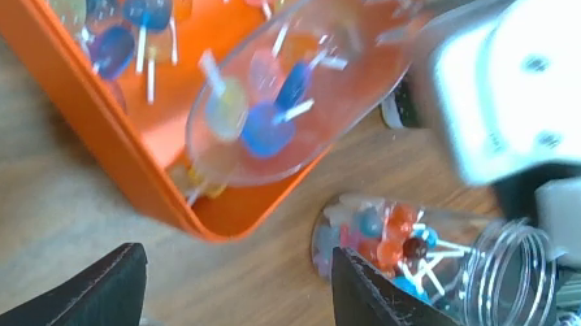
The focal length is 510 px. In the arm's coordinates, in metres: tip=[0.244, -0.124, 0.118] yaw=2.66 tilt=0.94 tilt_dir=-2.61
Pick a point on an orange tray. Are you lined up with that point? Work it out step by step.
Orange tray: at (134, 144)
Spot straight below the gripper: (107, 204)
Offset right in the image: about -0.009 m (measured parallel to the ground, though from here the point appears right of the landing spot)
Offset up in the image: about 0.029 m
Image right, in the arm's axes = (cos(yaw), sin(yaw)) = (cos(2.66), sin(2.66)) = (-0.886, 0.463)
Image up, in the arm's axes = (-sin(yaw), cos(yaw)) = (-0.463, -0.886)
Move = offset right * image right + offset up * image up = -0.009 * (-0.886, 0.463) + 0.029 * (-0.463, -0.886) = (-0.005, -0.030) m
New position = tip + move = (0.244, -0.124) + (-0.005, -0.030) = (0.239, -0.154) m
Distance to move = sqrt((-0.005)^2 + (-0.030)^2) = 0.030 m
Lined up (within 0.02 m)? 0.030 >= 0.02, so no
